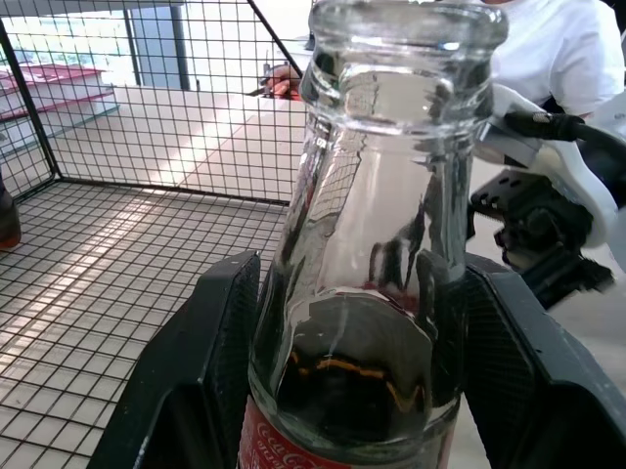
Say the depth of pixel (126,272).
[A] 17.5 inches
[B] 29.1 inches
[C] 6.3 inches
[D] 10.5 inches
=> [D] 10.5 inches
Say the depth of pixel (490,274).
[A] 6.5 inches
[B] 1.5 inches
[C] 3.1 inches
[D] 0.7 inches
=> [C] 3.1 inches
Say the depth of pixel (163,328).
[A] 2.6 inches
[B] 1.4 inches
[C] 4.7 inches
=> [A] 2.6 inches
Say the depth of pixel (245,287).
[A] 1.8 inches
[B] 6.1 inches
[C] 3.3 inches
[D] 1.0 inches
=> [C] 3.3 inches
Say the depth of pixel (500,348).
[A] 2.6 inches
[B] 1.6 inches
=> [A] 2.6 inches
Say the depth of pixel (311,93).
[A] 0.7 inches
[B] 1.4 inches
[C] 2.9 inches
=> [C] 2.9 inches
